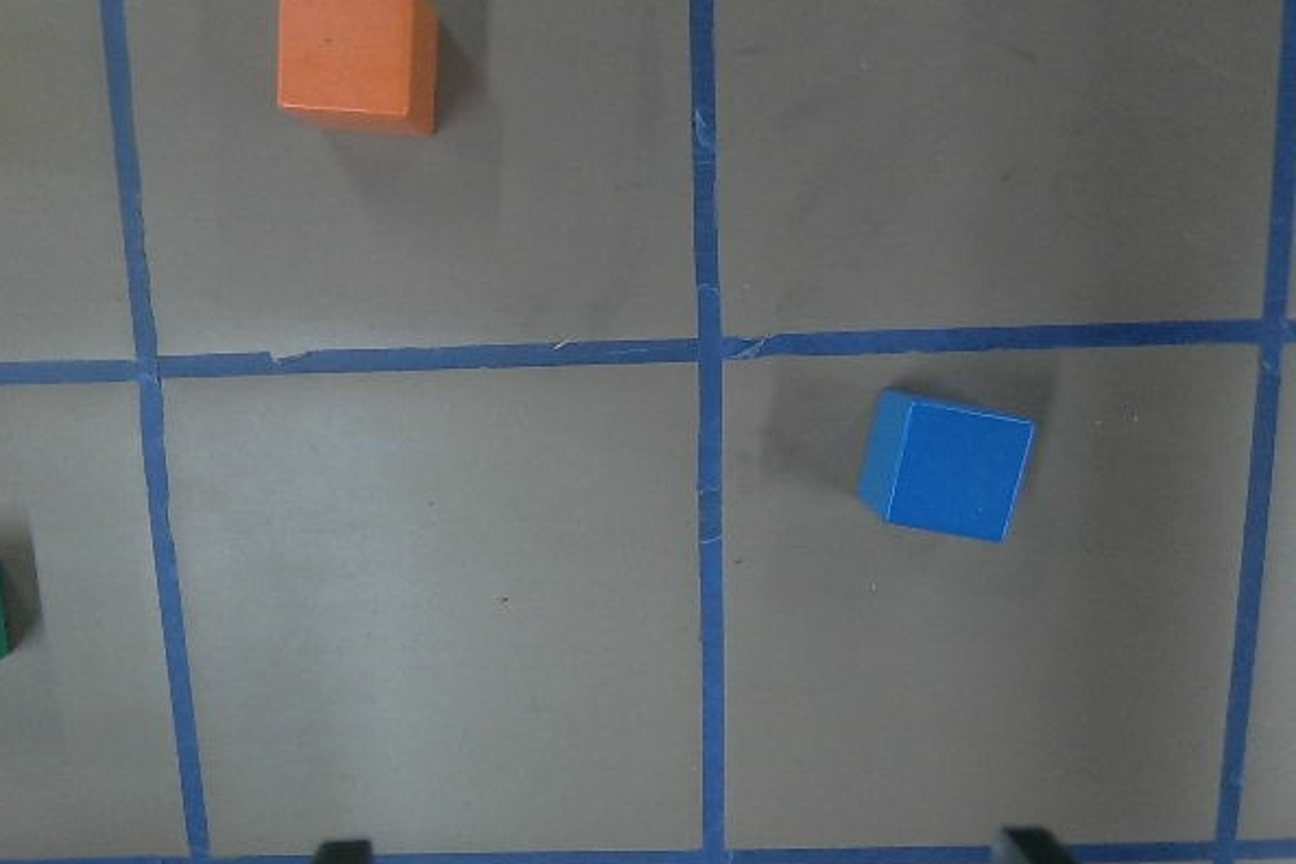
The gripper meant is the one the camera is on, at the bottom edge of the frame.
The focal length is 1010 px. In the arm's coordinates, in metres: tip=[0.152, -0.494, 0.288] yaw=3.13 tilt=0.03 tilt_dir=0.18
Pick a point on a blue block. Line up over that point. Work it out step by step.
Blue block: pixel (943, 463)
Where the gripper would land: (652, 543)
Error right in the image ≈ 0.112 m
Error up in the image ≈ 0.038 m
Image right, in the arm's axes = (cos(yaw), sin(yaw)) = (cos(3.13), sin(3.13)) = (-1.000, 0.012)
Image up, in the arm's axes = (-sin(yaw), cos(yaw)) = (-0.012, -1.000)
Move = error right × image right + error up × image up = 0.112 × (-1.000, 0.012) + 0.038 × (-0.012, -1.000) = (-0.112, -0.037) m
Goal = tip + move = (0.152, -0.494) + (-0.112, -0.037) = (0.040, -0.531) m
Length of the move = √((-0.112)² + (-0.037)²) = 0.118 m
Lined up to begin with (within 0.02 m)? 0.118 ≥ 0.02, so no
